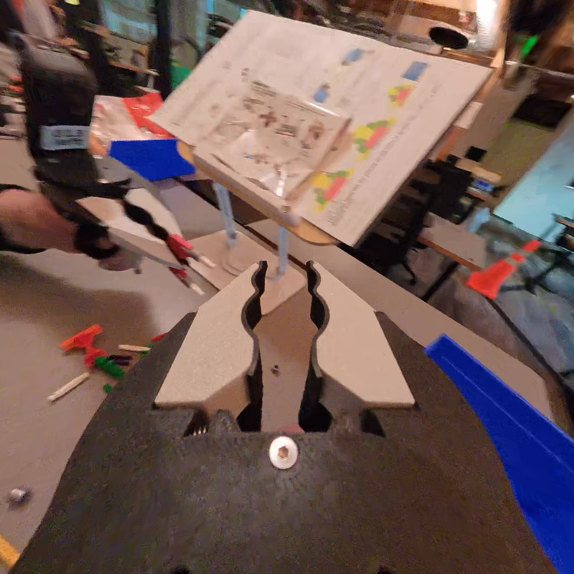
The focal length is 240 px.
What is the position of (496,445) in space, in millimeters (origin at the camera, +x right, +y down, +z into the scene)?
(257, 195, 296)

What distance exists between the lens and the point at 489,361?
473 millimetres

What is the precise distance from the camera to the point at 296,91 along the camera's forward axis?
0.364m

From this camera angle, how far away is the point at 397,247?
4.594ft

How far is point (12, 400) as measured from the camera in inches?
8.88

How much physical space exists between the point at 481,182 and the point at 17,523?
4909mm

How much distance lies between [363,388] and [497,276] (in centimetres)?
339.2

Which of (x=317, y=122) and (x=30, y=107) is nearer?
(x=30, y=107)

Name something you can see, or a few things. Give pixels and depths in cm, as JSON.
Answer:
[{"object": "document stand", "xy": [295, 140], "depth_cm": 33.2}]

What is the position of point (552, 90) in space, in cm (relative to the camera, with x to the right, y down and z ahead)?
(526.4, -389.6, 477.3)

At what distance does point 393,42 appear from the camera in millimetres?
4819

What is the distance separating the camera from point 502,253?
404.3 cm

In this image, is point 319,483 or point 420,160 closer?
point 319,483

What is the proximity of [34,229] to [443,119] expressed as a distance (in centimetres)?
47.8

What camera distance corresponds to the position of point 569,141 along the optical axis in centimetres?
488.4

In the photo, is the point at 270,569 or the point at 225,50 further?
the point at 225,50

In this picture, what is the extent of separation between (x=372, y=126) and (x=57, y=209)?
358mm

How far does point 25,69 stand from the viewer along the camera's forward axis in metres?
0.173
